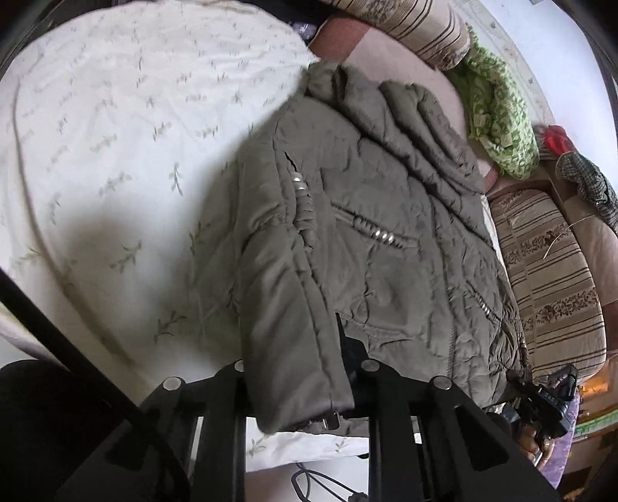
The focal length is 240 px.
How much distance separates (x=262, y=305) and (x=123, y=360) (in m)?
0.096

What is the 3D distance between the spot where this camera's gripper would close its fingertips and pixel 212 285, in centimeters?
6.4

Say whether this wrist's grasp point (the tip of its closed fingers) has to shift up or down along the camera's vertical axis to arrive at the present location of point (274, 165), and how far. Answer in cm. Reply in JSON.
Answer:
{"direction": "up", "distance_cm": 9.1}

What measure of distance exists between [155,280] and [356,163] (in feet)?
0.715

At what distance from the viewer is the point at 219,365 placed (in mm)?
125

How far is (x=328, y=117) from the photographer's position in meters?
0.248

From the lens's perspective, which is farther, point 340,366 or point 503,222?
point 503,222

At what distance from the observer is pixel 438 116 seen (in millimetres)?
343

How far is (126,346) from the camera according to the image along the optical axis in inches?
3.83

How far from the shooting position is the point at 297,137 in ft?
0.643

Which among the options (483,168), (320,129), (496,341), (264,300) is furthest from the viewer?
(483,168)

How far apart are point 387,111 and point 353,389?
1.144ft

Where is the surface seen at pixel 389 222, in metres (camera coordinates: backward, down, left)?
(-0.218, -0.034, -0.078)

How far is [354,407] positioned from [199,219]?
148 millimetres

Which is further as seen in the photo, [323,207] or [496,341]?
[496,341]

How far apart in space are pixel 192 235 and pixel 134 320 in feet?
0.225

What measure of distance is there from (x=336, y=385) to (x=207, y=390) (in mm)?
43

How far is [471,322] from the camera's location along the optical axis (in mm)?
238

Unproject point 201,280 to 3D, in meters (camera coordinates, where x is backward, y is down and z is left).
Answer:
(-0.139, 0.015, 0.067)

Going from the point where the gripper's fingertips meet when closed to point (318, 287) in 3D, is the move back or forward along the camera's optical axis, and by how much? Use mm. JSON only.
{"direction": "back", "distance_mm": 39}

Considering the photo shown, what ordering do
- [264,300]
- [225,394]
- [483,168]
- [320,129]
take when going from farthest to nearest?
[483,168], [320,129], [264,300], [225,394]

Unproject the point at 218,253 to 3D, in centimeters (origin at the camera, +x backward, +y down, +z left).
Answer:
(-15.2, -0.3, 6.1)

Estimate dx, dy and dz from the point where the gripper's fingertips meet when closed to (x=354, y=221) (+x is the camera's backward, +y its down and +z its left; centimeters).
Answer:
(-6.4, -6.5, -3.9)

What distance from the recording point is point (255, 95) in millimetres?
240

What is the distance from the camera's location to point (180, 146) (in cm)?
16.2

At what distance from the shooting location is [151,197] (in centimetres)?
13.5

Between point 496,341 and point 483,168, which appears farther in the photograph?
point 483,168
